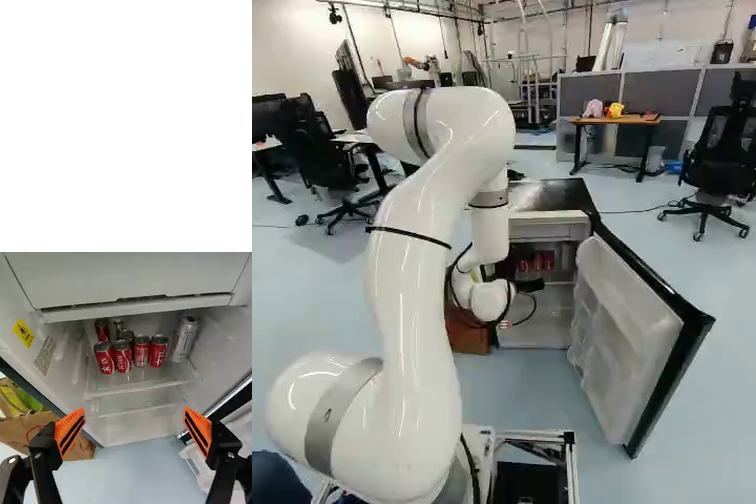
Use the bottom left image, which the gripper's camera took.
Prompt: What depth would a depth sensor at the camera report for the metal silver can located at 185,338? Use a full sentence.
Response: The metal silver can located at 185,338 sits 38.3 centimetres from the camera.

Prompt: What is the distance between the fridge located at 122,435 and the metal silver can located at 185,338, measured point to point? Use a full sentence.
Response: From the fridge located at 122,435 to the metal silver can located at 185,338 it is 54.1 centimetres.

Prompt: Which is further off, the fridge located at 122,435 or pixel 190,311? Use a full sentence.
Response: Of the fridge located at 122,435 and pixel 190,311, the one with the larger depth is the fridge located at 122,435.

Prompt: Pixel 4,357 to pixel 38,383, how far? Tell me briefly.
Response: Pixel 4,357 and pixel 38,383 are 5.6 centimetres apart.

